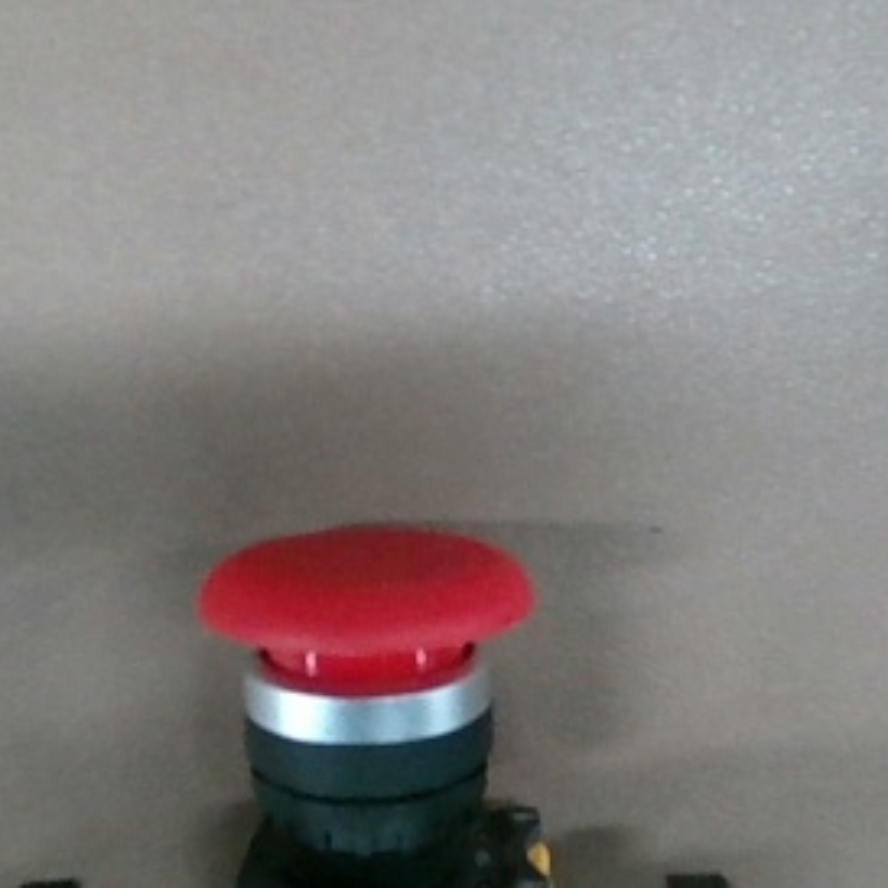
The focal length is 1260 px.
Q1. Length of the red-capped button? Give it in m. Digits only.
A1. 0.037

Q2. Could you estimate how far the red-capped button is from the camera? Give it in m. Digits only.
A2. 0.138

